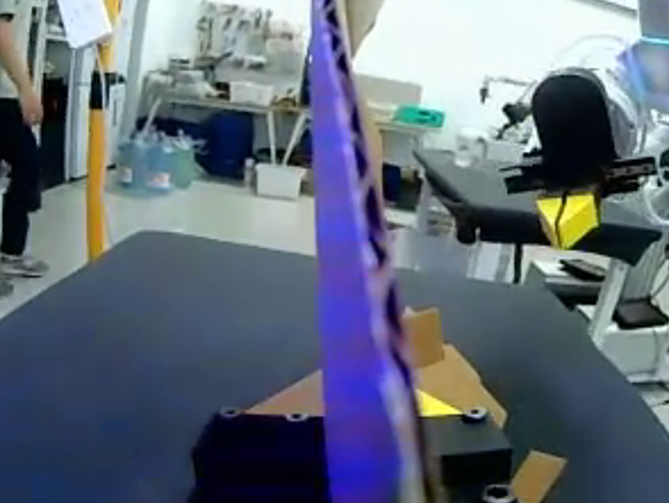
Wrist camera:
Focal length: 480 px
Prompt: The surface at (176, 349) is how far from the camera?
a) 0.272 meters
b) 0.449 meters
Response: b

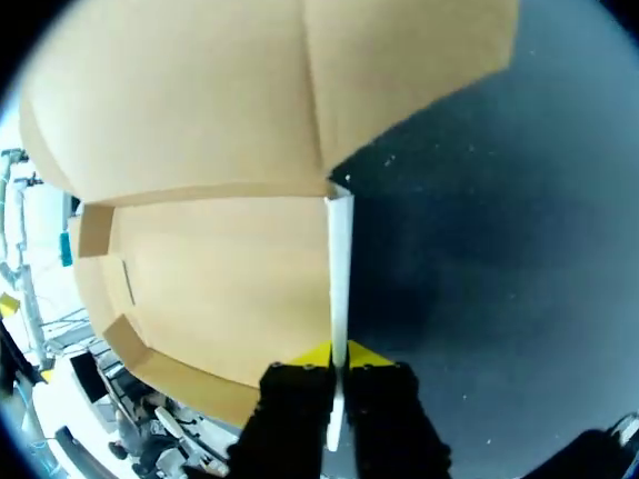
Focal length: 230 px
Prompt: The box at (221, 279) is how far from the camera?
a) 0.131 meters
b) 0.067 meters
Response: a

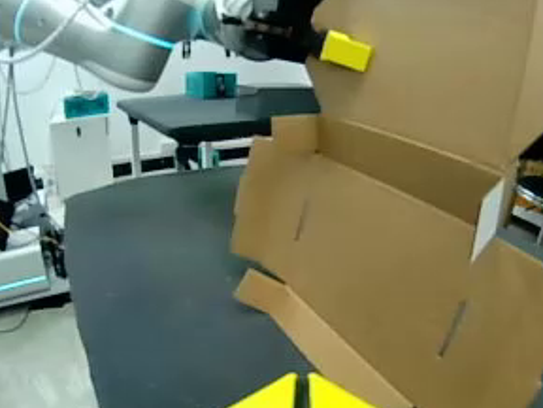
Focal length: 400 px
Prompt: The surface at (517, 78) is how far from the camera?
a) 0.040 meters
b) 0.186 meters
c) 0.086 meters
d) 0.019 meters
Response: b

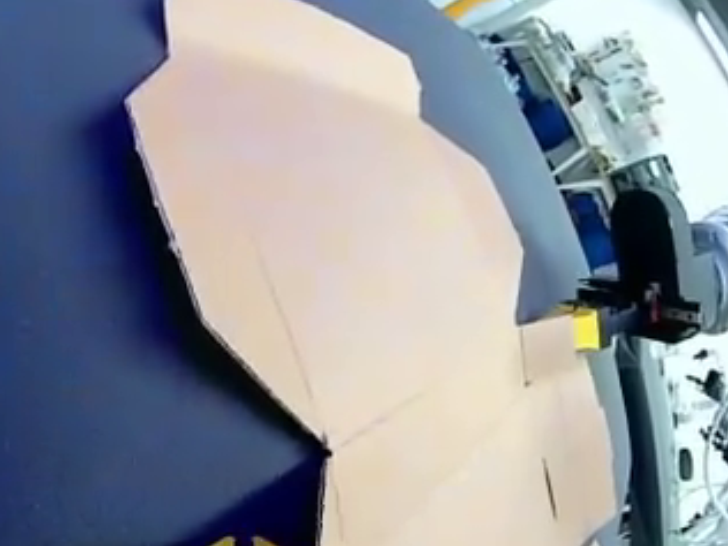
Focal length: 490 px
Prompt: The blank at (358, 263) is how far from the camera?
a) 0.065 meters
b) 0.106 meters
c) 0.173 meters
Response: c

